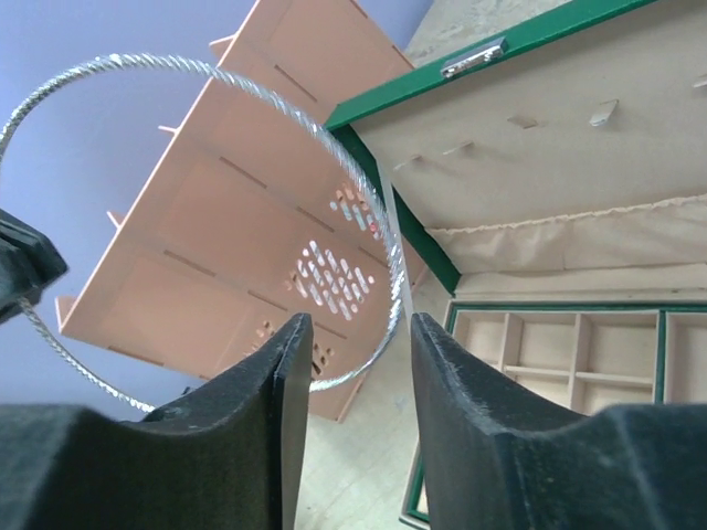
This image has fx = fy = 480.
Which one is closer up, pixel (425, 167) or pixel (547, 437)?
pixel (547, 437)
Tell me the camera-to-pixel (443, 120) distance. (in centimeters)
27.6
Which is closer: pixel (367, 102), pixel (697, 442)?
pixel (697, 442)
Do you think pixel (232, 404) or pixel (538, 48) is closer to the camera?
pixel (232, 404)
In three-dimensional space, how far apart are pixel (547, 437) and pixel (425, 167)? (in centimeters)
28.2
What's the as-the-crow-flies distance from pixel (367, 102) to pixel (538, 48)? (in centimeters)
10.0
